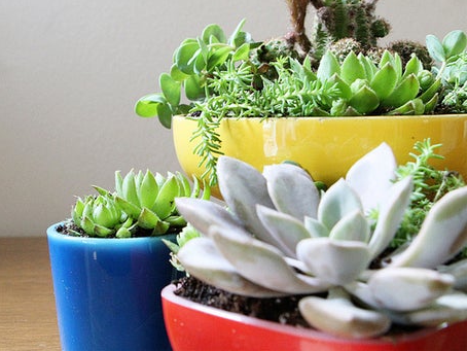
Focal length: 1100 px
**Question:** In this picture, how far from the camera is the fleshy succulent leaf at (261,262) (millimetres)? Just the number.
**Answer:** 492

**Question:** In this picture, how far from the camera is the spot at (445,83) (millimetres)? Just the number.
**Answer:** 691

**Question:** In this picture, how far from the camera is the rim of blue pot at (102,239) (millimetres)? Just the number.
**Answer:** 648

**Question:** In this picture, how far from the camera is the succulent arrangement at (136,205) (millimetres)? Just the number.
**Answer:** 686

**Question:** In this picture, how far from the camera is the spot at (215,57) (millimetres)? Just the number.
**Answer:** 735

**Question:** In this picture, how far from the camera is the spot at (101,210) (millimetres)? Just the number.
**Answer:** 665

